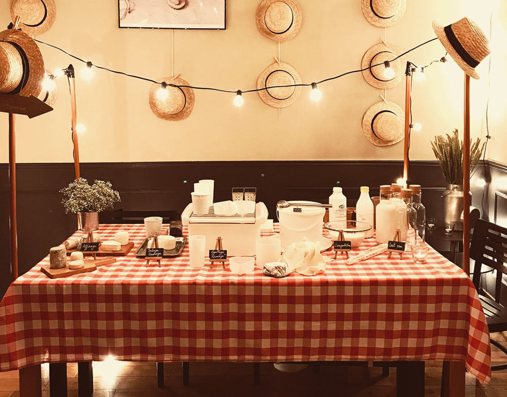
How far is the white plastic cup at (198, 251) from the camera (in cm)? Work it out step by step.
Endpoints: (197, 235), (197, 268)
Real size ≈ 12.9 cm
Size in pixels = 268 - 235 = 33 px
Focal length ≈ 530 px
Depth = focal length × real size / size in pixels = 530 × 12.9 / 33 = 207.2 cm
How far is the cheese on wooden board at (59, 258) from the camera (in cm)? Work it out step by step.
Endpoints: (58, 246), (58, 269)
Real size ≈ 8.9 cm
Size in pixels = 269 - 246 = 23 px
Depth = focal length × real size / size in pixels = 530 × 8.9 / 23 = 205.1 cm
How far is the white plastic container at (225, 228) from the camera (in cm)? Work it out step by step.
Endpoints: (181, 216), (267, 216)
Real size ≈ 35.7 cm
Size in pixels = 267 - 181 = 86 px
Depth = focal length × real size / size in pixels = 530 × 35.7 / 86 = 220.0 cm
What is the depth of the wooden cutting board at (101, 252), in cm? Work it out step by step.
Endpoints: (67, 254), (134, 246)
Real size ≈ 28.9 cm
Size in pixels = √((134 - 67)² + (254 - 246)²) = 67 px
Depth = focal length × real size / size in pixels = 530 × 28.9 / 67 = 228.6 cm
